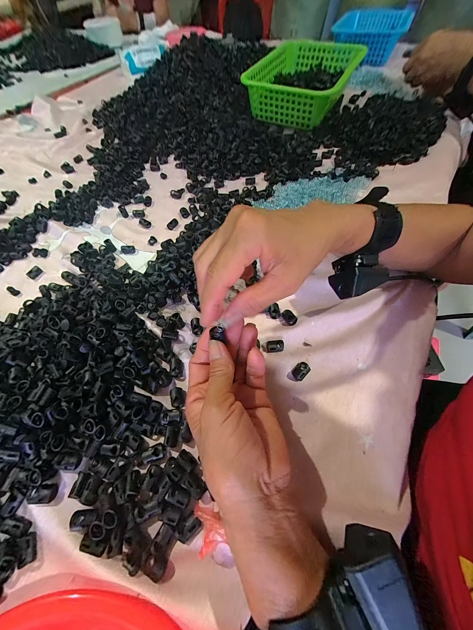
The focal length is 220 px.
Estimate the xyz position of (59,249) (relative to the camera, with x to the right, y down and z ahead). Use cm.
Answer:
(-29.0, -10.6, 36.8)

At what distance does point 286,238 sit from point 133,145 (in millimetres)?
522

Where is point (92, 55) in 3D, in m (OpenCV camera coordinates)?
(-0.559, -1.003, 0.891)

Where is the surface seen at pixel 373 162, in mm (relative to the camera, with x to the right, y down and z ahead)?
(261, -291, 436)

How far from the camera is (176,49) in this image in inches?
21.40

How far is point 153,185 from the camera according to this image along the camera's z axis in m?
0.458

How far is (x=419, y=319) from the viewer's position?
27.2 centimetres

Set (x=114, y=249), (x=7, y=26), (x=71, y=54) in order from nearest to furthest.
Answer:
1. (x=114, y=249)
2. (x=71, y=54)
3. (x=7, y=26)

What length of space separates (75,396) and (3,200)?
47.3 centimetres

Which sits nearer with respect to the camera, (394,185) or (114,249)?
(114,249)

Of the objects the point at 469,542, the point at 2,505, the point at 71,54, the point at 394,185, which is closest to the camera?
the point at 469,542

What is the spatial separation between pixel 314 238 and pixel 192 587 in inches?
11.34

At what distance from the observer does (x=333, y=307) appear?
0.292 m

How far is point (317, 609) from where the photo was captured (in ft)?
0.402

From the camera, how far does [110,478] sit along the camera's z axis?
0.202m

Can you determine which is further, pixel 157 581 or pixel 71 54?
pixel 71 54

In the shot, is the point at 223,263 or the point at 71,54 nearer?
the point at 223,263

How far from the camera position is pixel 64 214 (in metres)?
0.405

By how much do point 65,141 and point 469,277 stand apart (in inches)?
32.80

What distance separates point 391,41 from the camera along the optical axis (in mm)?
623

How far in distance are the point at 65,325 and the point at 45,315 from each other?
0.044 metres

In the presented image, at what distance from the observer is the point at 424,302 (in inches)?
11.12

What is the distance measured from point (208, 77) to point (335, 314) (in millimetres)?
627
